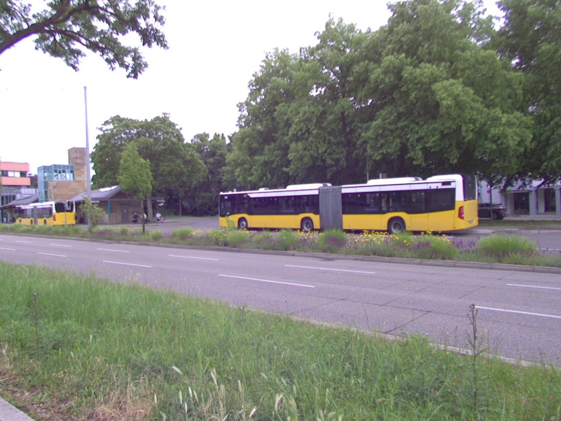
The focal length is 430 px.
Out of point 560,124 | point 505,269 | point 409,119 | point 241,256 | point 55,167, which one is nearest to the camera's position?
point 505,269

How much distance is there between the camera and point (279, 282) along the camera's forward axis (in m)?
9.71

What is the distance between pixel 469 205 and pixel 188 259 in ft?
48.1

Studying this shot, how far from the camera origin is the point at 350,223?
25.9m

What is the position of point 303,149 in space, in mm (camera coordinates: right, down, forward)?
(1515, -4078, 30090)

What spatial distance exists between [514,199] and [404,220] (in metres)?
38.0

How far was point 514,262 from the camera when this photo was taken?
12791 millimetres

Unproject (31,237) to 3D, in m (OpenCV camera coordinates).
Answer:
(-20.97, 2.17, 34.37)

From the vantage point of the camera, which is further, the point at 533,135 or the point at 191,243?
the point at 533,135

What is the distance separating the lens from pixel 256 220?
30825 millimetres

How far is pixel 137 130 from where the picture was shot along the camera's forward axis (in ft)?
153

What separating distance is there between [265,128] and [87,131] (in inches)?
560

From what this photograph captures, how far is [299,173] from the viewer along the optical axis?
35.0 m

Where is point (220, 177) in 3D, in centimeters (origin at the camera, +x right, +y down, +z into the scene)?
(-997, -540, 7056)

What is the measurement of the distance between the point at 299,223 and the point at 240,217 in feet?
17.8

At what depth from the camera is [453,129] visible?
24.7 meters

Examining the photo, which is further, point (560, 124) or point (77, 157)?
point (77, 157)

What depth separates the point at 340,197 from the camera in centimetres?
2633

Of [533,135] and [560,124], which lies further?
[560,124]

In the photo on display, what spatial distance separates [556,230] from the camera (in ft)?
76.0

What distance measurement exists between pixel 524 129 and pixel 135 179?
21272mm

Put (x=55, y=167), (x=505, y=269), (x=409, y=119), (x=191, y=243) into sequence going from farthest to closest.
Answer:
(x=55, y=167), (x=409, y=119), (x=191, y=243), (x=505, y=269)

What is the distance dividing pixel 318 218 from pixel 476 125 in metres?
9.89
